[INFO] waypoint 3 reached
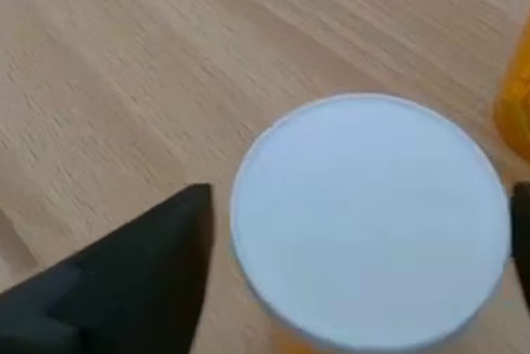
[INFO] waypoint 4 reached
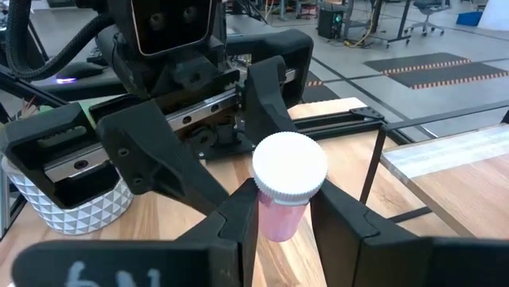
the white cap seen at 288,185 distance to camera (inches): 3.4
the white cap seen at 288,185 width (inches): 1.0
